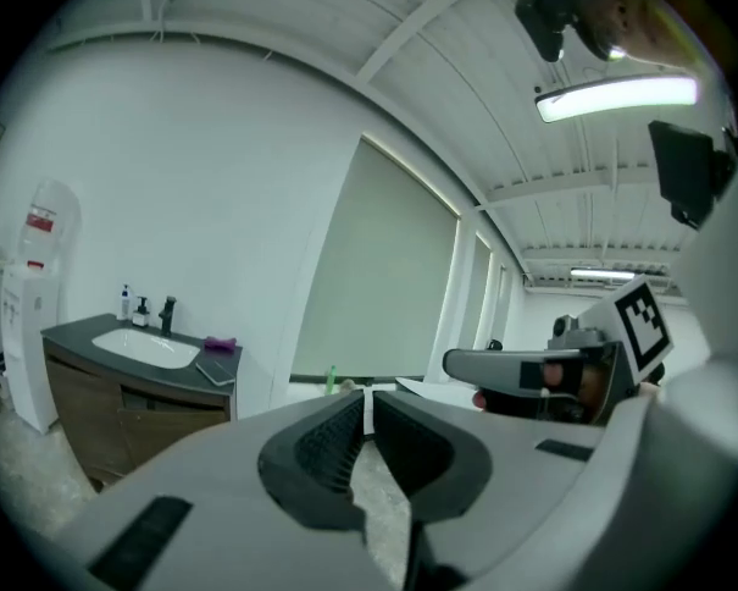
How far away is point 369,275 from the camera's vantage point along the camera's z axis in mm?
1518

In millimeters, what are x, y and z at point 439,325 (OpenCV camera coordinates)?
(844, 356, 2106)

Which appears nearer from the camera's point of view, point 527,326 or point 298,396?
point 298,396

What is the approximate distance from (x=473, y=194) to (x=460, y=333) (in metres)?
1.791

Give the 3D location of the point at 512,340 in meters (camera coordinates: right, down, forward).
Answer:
(3.058, 0.935, 3.288)

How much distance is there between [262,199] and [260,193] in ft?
0.134

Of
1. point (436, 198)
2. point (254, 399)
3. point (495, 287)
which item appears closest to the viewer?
point (254, 399)

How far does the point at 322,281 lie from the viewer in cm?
130.4

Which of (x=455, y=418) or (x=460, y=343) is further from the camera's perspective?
(x=460, y=343)

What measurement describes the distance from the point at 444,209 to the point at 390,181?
0.847 meters

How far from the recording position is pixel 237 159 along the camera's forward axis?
0.795 meters

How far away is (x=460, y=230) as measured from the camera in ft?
7.253

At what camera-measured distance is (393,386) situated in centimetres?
180.5

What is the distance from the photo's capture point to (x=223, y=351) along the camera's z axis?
75.0 centimetres

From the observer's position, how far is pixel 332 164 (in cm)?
112.3

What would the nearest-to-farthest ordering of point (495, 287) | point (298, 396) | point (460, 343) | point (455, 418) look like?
point (455, 418), point (298, 396), point (460, 343), point (495, 287)

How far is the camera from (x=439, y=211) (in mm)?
1996

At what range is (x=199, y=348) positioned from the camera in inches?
25.93

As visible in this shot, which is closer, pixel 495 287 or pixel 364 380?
pixel 364 380

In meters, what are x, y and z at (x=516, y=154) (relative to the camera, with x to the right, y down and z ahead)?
(1.519, -1.464, 1.331)

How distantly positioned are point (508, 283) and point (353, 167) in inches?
132.26

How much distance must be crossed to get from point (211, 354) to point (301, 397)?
0.694 metres

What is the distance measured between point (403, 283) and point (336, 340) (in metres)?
0.812
